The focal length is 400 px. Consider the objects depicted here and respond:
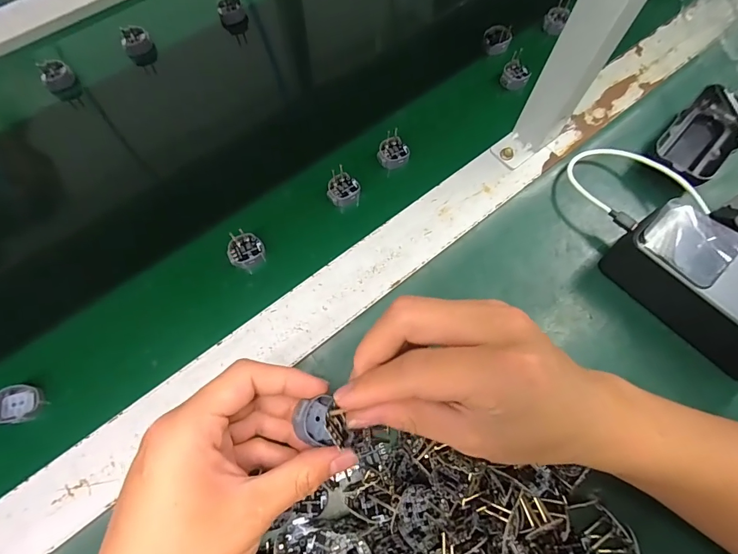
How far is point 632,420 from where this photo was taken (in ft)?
0.639

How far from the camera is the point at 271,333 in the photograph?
12.07 inches

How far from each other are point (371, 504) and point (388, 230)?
7.92 inches

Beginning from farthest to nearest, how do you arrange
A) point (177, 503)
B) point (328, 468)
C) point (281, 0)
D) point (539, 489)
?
point (281, 0)
point (539, 489)
point (328, 468)
point (177, 503)

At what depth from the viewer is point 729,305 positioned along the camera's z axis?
0.265 meters

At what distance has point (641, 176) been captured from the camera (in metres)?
0.354

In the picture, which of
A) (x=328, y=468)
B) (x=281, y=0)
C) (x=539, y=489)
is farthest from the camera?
(x=281, y=0)

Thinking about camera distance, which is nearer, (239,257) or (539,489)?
(539,489)

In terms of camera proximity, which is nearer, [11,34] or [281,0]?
[11,34]

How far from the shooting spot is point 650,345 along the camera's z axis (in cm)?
30.8

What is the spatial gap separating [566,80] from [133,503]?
366mm

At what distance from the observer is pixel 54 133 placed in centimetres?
89.5

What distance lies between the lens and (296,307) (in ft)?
1.031

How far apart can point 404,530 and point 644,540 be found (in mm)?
160

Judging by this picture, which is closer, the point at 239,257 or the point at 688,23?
the point at 239,257

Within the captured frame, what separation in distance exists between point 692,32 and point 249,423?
53.0cm

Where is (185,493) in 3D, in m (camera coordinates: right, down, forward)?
(-0.076, 0.089, 0.166)

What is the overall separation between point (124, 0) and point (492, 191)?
46.2 cm

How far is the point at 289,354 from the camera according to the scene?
30.1cm

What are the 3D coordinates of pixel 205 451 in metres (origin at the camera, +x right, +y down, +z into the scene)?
(-0.072, 0.076, 0.175)

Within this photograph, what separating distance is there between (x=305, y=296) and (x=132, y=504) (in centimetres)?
17.7

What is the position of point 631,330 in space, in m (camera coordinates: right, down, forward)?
(0.204, 0.041, 0.312)

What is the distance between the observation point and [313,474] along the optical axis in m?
0.197
